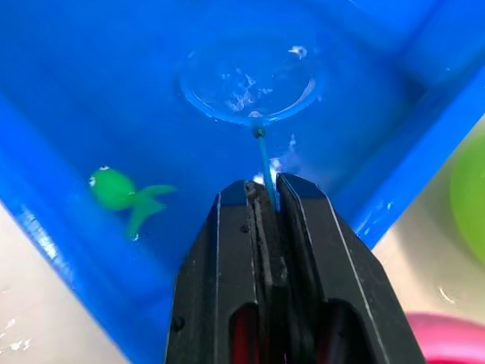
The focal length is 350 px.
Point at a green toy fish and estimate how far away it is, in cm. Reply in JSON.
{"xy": [113, 190], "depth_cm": 15.4}
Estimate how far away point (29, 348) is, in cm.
15.7
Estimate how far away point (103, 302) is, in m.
0.10
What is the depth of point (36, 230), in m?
0.10
